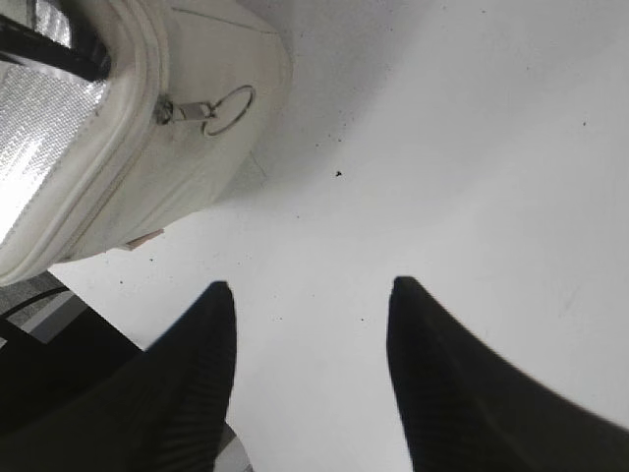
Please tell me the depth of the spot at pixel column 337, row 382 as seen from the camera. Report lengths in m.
around 0.301 metres

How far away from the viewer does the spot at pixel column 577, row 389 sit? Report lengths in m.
around 0.255 metres

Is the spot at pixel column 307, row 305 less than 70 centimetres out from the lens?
yep

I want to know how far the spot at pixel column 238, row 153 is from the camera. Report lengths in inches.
around 10.2 inches

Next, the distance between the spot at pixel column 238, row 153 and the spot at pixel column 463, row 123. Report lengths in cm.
around 11.8 centimetres

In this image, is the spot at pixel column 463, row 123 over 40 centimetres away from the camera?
nope

